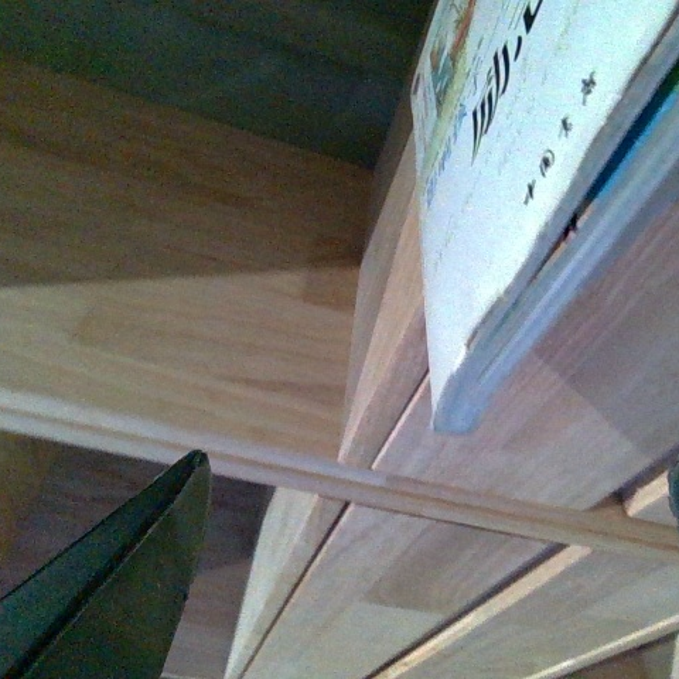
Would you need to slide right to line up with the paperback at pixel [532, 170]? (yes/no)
yes

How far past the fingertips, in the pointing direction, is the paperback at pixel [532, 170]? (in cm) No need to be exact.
3 cm or so.

